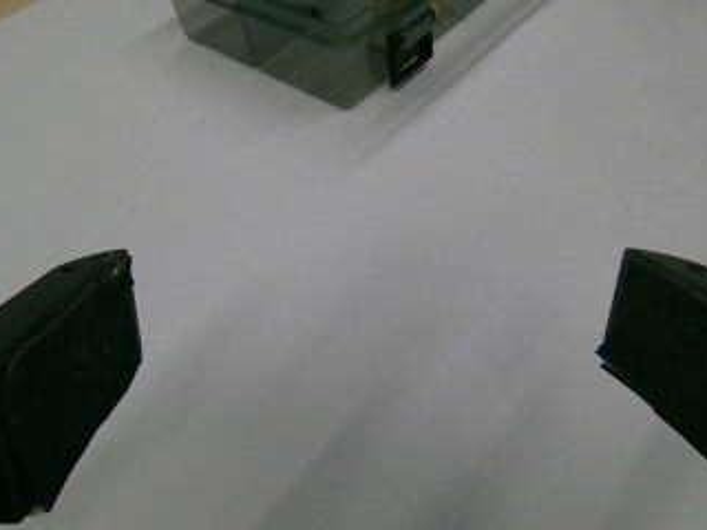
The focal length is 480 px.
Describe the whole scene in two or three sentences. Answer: Two dark gripper fingers reach in from the left and right over a plain, pale surface. A translucent greenish container with a black latch is partly visible at the top. Soft shadows fall across the otherwise empty surface.
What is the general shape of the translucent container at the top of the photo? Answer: Rectangular box
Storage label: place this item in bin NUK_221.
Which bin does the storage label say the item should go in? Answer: The item should go in bin NUK_221.
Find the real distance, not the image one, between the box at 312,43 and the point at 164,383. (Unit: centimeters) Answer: 14.6 centimetres.
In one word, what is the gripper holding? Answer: Nothing
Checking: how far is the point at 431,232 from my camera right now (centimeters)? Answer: 17.5 centimetres.
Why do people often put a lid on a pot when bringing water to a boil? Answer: A lid traps heat, so the water boils faster.
